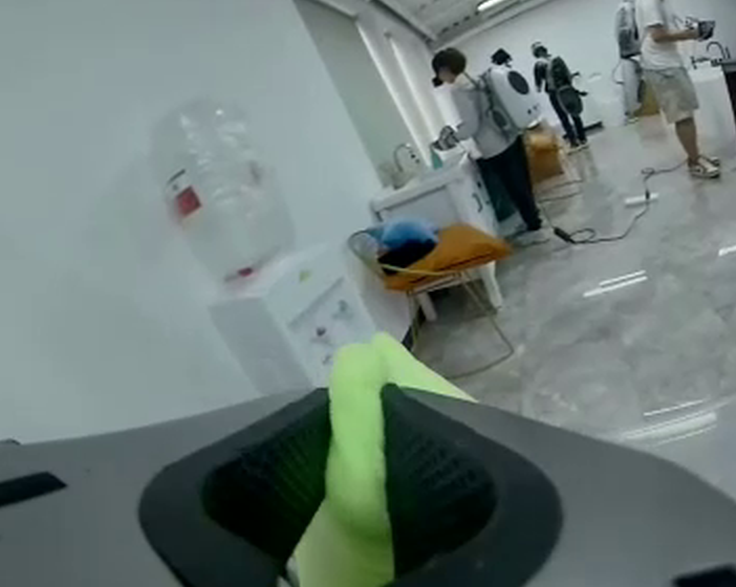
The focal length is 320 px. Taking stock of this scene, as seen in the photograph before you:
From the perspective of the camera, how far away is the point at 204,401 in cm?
81.6

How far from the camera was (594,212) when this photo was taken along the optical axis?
2.121m

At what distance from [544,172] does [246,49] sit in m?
3.414

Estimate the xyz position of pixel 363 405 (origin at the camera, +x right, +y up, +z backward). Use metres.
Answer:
(-0.001, -0.038, -0.108)

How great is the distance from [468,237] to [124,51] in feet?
4.792

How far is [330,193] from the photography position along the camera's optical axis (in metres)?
1.448

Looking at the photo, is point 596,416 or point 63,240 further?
point 596,416

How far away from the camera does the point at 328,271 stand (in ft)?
2.867

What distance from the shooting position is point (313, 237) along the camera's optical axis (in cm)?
129.8

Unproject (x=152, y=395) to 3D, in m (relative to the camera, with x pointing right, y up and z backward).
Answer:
(-0.527, -0.271, -0.701)

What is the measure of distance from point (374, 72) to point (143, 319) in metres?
3.079

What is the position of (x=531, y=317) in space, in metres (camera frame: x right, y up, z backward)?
(0.826, -0.142, -1.541)

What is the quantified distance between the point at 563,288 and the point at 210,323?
5.510ft

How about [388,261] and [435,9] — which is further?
[435,9]

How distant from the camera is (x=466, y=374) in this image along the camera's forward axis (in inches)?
56.76

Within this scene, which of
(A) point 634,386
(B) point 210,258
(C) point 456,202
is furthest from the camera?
(C) point 456,202

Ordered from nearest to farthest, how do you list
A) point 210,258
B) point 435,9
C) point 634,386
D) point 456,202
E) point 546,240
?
point 210,258, point 634,386, point 456,202, point 546,240, point 435,9

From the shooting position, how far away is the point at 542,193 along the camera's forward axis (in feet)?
9.995

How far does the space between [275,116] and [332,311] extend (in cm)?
93.5

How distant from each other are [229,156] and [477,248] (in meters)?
0.983

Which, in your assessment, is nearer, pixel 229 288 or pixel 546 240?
pixel 229 288

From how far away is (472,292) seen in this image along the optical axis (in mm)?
2021

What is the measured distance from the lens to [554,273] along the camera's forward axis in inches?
69.33
